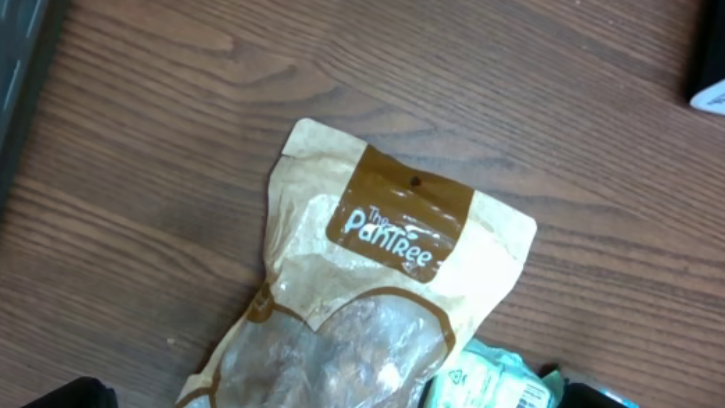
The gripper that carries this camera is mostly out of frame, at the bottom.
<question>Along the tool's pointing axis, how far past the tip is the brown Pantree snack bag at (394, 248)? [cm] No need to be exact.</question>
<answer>The brown Pantree snack bag at (394, 248): 15 centimeters.</answer>
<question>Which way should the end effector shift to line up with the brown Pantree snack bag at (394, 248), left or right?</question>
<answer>I'd say right.</answer>
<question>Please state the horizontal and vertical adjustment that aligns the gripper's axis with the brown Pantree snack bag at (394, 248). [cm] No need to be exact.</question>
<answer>Move 4 centimeters right and 4 centimeters down.</answer>
